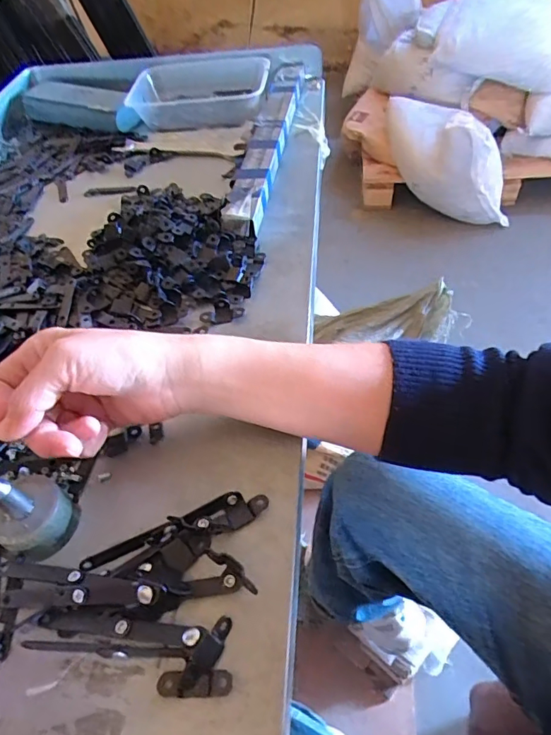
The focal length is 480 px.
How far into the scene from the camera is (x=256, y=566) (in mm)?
254

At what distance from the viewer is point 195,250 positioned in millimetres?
402

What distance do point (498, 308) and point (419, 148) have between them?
62.2 cm

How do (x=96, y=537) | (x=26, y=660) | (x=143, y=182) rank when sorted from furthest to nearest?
(x=143, y=182)
(x=96, y=537)
(x=26, y=660)

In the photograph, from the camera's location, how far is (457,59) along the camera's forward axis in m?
1.708

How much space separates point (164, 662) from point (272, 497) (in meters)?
0.095

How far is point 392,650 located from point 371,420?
0.683 meters

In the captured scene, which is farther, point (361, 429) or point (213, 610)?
point (361, 429)

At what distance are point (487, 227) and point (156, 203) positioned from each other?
166.1 cm

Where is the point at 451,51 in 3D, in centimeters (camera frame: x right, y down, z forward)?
(61.3, -110.5, 169.2)

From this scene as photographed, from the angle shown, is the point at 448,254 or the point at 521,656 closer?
the point at 521,656

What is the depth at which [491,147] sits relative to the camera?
5.499 feet

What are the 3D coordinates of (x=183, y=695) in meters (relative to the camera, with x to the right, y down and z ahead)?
(-0.042, 0.149, 0.220)

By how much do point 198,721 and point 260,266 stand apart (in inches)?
11.99

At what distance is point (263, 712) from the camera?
21.5 cm

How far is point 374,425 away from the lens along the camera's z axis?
28.6 cm

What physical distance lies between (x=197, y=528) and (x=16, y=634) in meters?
0.101

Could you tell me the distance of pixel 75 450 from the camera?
0.252 m

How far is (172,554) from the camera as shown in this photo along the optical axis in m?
0.255

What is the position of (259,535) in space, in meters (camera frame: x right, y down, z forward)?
(-0.009, 0.091, 0.262)

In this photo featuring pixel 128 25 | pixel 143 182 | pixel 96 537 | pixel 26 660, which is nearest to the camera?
pixel 26 660

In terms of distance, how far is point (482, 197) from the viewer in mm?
1732

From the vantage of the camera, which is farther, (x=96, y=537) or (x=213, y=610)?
(x=96, y=537)
